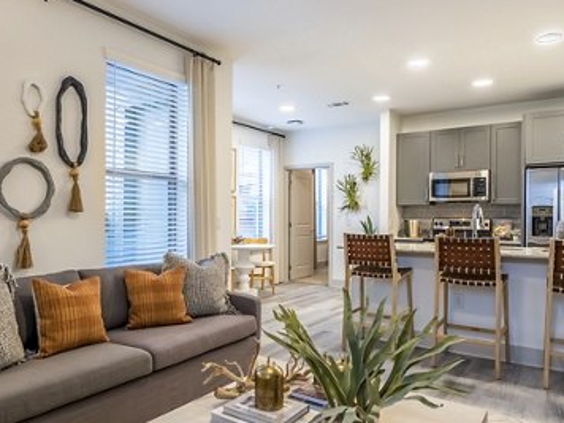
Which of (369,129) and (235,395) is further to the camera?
(369,129)

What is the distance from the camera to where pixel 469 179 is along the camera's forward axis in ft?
20.7

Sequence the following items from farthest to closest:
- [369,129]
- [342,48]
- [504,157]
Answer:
[369,129] > [504,157] > [342,48]

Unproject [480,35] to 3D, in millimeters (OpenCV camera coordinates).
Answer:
(1665, -1480, 4126)

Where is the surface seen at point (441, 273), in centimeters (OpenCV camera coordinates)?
(126, 50, 379)

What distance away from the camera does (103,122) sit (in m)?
3.37

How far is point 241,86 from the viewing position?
551cm

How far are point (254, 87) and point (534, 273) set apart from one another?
3.52 meters

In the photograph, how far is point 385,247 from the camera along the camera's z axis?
13.0ft

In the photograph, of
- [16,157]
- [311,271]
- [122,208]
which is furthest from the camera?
[311,271]

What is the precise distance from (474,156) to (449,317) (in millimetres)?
2948

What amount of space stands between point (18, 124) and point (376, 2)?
2.61 meters

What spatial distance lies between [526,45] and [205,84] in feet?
9.46

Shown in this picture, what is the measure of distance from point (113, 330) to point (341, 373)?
75.9 inches

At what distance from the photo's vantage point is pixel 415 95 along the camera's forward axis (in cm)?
603

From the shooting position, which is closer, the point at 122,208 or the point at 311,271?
the point at 122,208

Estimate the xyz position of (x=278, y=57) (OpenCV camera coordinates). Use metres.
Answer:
(-0.05, -1.49, 4.57)

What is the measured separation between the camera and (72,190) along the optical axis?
3.10 meters

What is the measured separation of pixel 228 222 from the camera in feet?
14.9

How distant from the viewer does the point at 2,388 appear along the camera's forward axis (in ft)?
6.03

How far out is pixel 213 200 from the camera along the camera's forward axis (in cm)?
420

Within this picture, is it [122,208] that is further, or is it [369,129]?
[369,129]

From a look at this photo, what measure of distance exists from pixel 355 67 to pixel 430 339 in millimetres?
2786
